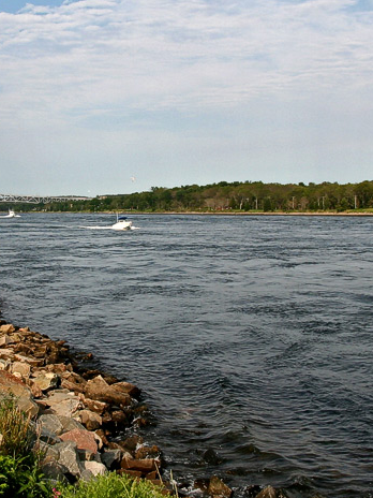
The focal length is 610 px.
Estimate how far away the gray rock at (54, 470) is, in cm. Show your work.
Edges: (41, 471), (65, 471)
Physical size ≈ 30.6 cm
Size in pixels = 65 − 41 = 24 px
Distance = focal length × physical size / size in pixels = 610 × 30.6 / 24 = 777.8 cm
